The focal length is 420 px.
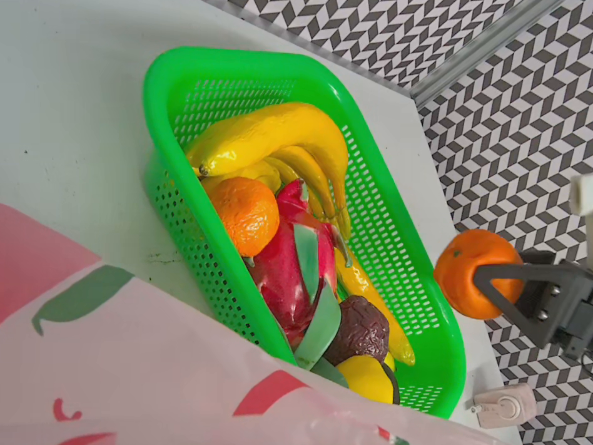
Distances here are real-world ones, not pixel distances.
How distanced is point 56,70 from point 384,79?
1.924 feet

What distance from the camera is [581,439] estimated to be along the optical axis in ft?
2.196

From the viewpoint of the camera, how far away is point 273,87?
452mm

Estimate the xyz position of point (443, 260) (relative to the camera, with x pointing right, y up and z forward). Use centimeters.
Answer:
(14.1, -3.5, 38.5)

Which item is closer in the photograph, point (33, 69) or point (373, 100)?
point (33, 69)

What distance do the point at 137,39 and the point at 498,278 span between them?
0.407 meters

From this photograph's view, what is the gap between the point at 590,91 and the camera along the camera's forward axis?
69.5cm

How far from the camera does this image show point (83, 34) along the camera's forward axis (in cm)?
43.8

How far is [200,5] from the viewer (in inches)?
22.04

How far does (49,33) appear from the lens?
1.359 ft

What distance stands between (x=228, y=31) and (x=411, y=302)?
38.1cm

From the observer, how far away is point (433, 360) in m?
0.457

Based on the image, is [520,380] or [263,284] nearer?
[263,284]

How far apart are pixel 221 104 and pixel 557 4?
2.084ft

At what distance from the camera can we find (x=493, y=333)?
0.794 meters

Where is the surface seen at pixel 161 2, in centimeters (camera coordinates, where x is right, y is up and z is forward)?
(-13.6, 20.8, 51.8)

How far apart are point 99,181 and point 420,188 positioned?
1.741ft

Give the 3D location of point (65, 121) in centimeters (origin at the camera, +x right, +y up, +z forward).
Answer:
(-18.3, 7.0, 38.8)

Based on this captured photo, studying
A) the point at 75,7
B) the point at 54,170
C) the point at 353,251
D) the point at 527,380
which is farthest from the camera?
the point at 527,380

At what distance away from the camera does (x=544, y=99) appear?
0.744 metres

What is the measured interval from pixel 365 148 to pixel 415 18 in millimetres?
340

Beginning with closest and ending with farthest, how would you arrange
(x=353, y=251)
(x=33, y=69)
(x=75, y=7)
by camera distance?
(x=33, y=69), (x=75, y=7), (x=353, y=251)

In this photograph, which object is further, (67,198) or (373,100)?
(373,100)
